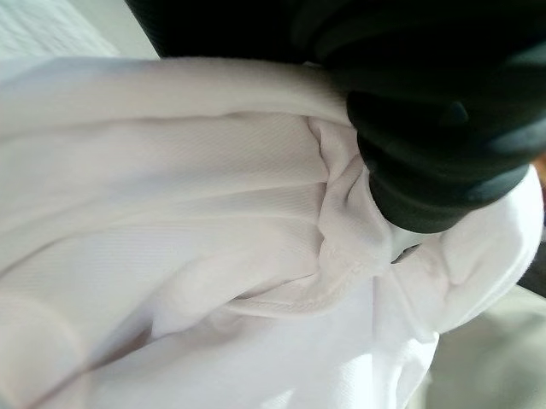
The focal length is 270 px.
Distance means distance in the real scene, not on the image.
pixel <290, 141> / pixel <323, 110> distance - 1 centimeter
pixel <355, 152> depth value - 8 centimeters
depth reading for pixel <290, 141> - 8 centimeters
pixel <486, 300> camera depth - 10 centimeters
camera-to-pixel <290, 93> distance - 7 centimeters
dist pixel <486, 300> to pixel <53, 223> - 15 centimeters
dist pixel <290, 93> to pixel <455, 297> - 9 centimeters
